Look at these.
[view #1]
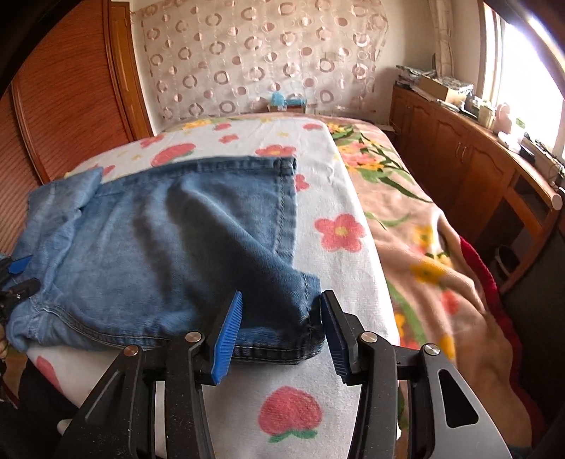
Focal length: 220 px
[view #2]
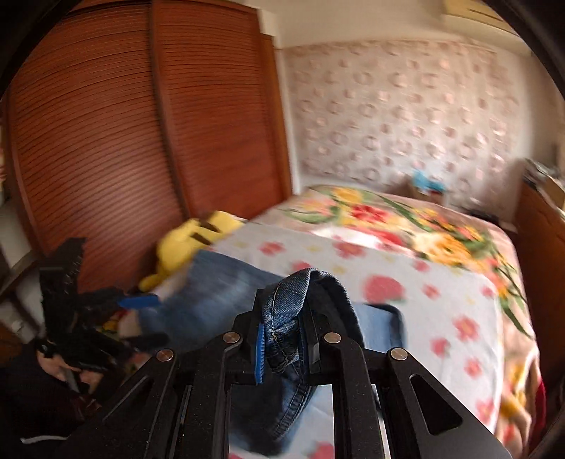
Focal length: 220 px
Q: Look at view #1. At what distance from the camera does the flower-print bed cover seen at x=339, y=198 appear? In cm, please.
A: 21.4 cm
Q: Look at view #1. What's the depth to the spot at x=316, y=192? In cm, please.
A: 22.1 cm
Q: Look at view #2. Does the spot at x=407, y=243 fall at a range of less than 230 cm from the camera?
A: yes
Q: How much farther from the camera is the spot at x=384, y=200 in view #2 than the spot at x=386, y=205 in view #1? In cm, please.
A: 82.1 cm
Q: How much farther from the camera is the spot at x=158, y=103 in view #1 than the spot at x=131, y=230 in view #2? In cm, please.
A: 93.1 cm
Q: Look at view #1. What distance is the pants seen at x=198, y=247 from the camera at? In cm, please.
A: 16.6 cm
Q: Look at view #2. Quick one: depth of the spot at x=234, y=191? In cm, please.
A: 115.3 cm
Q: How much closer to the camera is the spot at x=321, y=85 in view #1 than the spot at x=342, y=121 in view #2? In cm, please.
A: 26.9 cm
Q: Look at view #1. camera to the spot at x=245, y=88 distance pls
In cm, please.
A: 163.8 cm
